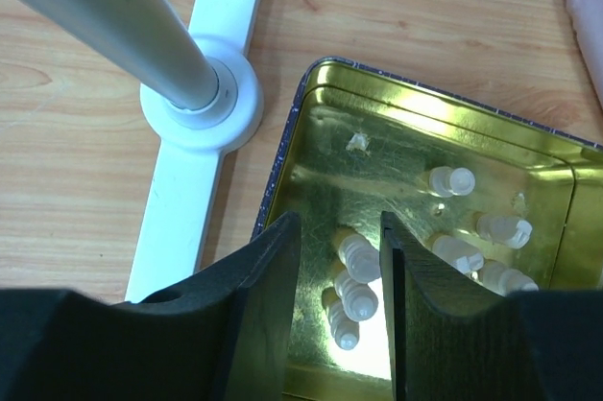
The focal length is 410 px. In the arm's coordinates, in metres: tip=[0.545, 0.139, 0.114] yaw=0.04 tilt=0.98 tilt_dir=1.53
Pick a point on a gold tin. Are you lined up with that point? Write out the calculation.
Gold tin: at (553, 179)
Going straight down, the gripper lands at: (328, 218)
Gap right in the image ≈ 0.135 m
Gap up in the image ≈ 0.024 m
Image right, in the arm's axes = (cos(yaw), sin(yaw)) = (cos(0.04), sin(0.04)) = (0.999, 0.040)
Image up, in the arm's axes = (-sin(yaw), cos(yaw)) = (-0.040, 0.999)
Move = gap right × image right + gap up × image up = 0.135 × (0.999, 0.040) + 0.024 × (-0.040, 0.999) = (0.134, 0.029) m
New position = tip + move = (0.545, 0.139) + (0.134, 0.029) = (0.679, 0.168) m
Distance to move = √(0.134² + 0.029²) = 0.137 m
Lined up (within 0.02 m)? 0.137 ≥ 0.02, so no
